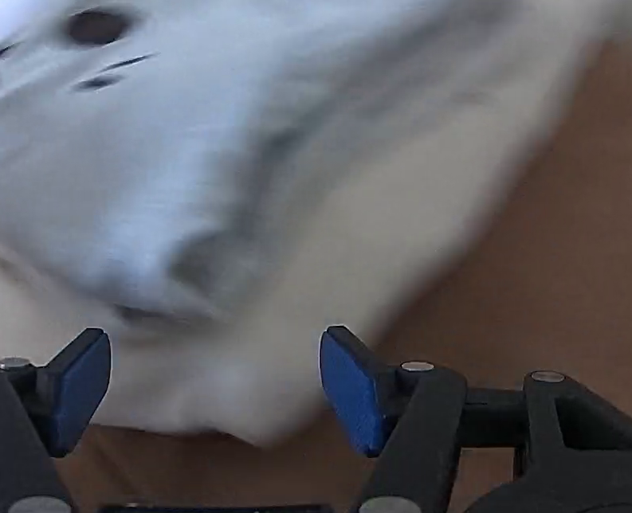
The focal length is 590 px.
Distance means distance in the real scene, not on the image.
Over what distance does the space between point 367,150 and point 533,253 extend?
0.095 meters

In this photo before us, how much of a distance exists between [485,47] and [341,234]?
0.512ft

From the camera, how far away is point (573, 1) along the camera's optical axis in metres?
0.368

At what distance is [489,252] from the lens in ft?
0.870

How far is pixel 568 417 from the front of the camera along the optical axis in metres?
0.091

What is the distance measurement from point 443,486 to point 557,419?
27 mm

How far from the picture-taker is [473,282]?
0.255 m

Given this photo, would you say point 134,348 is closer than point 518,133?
Yes

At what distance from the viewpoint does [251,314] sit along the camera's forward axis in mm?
188

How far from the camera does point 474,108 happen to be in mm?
273

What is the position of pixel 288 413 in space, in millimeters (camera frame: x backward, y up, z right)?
(-184, -49, -8)

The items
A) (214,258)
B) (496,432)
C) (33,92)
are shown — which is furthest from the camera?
(33,92)

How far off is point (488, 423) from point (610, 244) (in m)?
0.205

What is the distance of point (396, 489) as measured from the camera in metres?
0.067

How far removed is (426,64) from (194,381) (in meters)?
0.178

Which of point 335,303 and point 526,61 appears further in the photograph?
point 526,61

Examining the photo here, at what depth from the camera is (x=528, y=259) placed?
0.261m

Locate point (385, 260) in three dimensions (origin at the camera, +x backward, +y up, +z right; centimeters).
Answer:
(-21.4, -0.2, 2.5)

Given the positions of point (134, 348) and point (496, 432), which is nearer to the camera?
point (496, 432)

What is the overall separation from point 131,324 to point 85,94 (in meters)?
0.121

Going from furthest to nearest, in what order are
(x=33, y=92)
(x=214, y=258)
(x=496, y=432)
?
(x=33, y=92) > (x=214, y=258) > (x=496, y=432)

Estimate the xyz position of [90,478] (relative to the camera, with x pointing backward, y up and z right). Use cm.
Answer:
(-19.9, -8.4, -8.1)

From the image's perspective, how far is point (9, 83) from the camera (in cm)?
26.7
